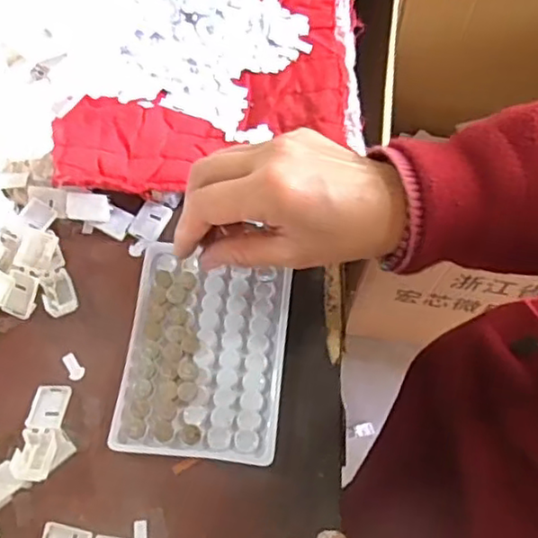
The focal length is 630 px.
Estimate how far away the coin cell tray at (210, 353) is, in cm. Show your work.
Opposite edges: (171, 243), (149, 454)
Real size ≈ 12.7 cm
Apparent size = √((171 - 149)² + (454 - 243)²) = 212 px
Depth = focal length · real size / apparent size = 630 · 12.7 / 212 = 37.7 cm
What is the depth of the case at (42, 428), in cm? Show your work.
Opposite edges: (68, 386), (32, 482)
Real size ≈ 5.9 cm
Apparent size = √((68 - 32)² + (482 - 386)²) = 103 px
Depth = focal length · real size / apparent size = 630 · 5.9 / 103 = 36.1 cm
